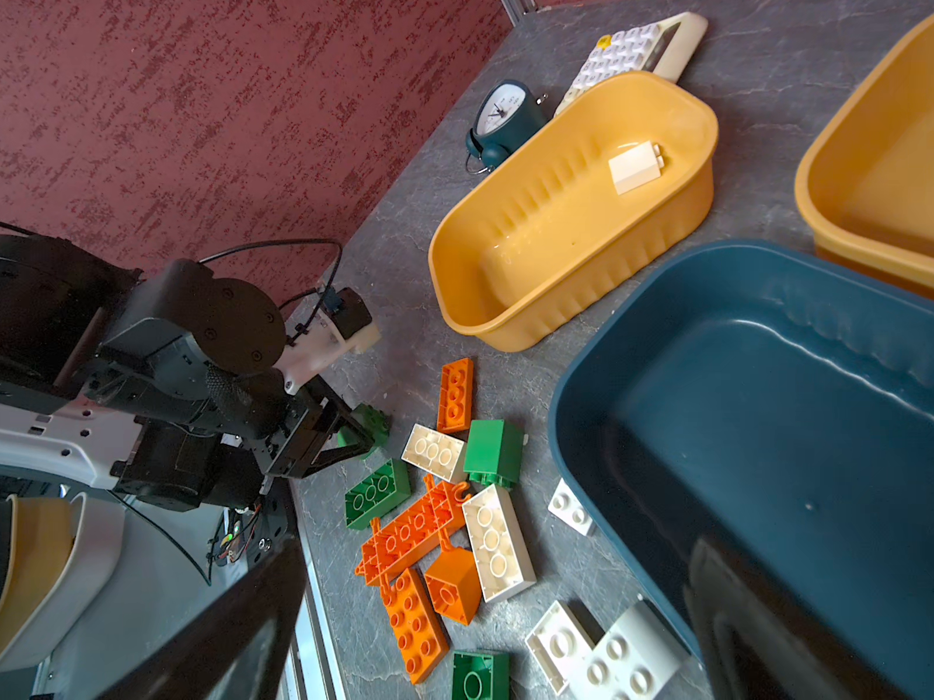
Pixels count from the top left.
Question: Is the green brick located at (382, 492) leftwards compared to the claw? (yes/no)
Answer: yes

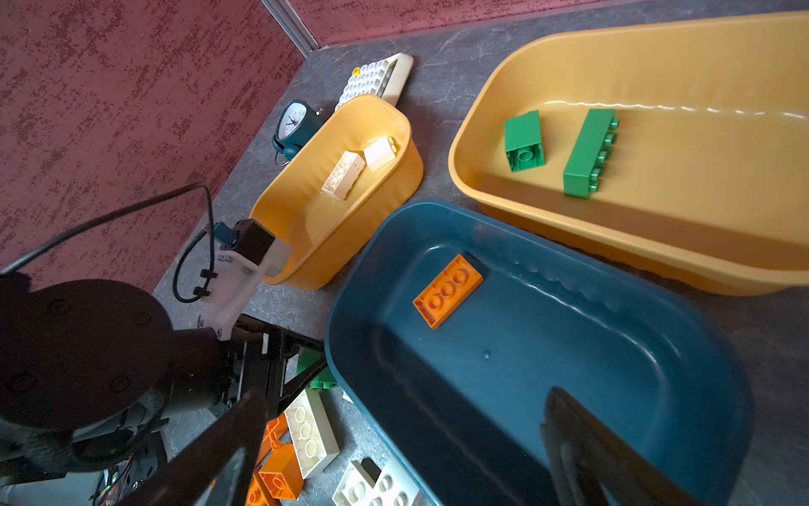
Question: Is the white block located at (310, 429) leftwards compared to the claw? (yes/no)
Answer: yes

